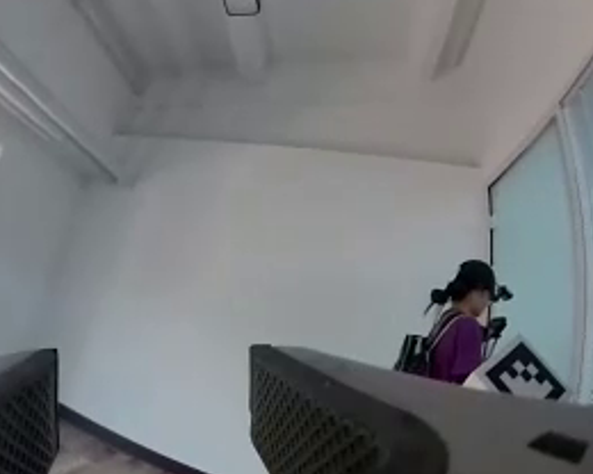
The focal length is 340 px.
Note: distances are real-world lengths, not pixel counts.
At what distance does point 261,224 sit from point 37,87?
5.785 ft

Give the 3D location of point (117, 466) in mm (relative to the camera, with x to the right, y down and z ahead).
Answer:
(-996, 1536, 1847)

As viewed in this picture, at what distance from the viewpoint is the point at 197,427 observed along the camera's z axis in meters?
2.14

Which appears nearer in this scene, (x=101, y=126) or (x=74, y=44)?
(x=74, y=44)

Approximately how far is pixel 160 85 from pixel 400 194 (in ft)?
7.87

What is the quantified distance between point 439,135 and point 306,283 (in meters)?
1.57

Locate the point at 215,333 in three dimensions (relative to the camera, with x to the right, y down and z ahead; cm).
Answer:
(-51.7, 67.2, 232.2)

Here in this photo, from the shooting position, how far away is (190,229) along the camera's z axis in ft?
8.33

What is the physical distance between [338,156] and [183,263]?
56.11 inches

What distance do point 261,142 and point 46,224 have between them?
1.90 metres

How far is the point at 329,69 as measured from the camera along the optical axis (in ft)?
9.95

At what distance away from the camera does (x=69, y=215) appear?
2.50m

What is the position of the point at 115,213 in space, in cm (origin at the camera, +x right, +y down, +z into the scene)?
(-147.6, -17.6, 258.3)

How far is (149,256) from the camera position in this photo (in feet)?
8.12

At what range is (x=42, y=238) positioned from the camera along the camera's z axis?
2197mm

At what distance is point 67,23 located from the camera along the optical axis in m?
1.86

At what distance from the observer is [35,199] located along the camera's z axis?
6.678 ft

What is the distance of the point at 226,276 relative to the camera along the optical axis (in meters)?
2.44

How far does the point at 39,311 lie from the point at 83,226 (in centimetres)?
83.3
